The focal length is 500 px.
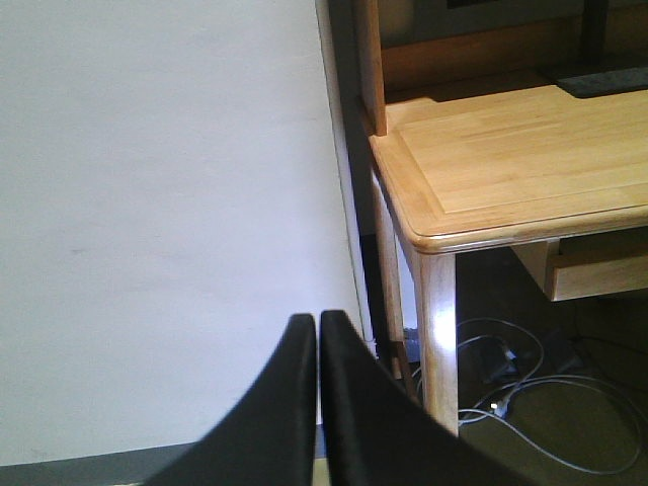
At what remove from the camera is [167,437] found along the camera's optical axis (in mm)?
1104

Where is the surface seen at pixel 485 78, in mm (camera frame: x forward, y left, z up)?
(931, -318, 263)

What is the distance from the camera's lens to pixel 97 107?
73.6cm

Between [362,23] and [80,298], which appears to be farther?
[80,298]

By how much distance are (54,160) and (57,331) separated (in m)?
0.354

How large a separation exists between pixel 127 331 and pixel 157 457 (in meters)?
0.363

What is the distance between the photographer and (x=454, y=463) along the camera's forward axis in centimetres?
6.1

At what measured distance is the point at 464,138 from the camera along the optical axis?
709 mm

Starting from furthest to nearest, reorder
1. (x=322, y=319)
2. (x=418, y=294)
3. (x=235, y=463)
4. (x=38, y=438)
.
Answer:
(x=38, y=438)
(x=418, y=294)
(x=322, y=319)
(x=235, y=463)

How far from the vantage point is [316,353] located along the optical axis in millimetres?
96

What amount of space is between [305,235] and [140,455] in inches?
26.53

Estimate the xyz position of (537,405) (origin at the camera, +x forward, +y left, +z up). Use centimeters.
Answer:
(120.1, -53.2, -43.7)

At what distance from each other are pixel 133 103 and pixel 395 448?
750 millimetres

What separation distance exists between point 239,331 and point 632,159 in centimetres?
69.1

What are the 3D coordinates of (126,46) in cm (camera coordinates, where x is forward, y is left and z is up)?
(69.4, 25.6, 24.1)

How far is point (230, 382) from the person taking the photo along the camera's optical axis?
102.5 centimetres

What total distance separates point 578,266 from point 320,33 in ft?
1.445

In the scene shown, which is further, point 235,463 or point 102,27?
point 102,27

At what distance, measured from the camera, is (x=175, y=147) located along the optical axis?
30.35 inches

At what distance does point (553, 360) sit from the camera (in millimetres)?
1300

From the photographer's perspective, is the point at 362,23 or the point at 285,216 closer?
the point at 362,23

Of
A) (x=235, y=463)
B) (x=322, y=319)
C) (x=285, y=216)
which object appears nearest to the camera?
(x=235, y=463)

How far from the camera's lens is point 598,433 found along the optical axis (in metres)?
1.113
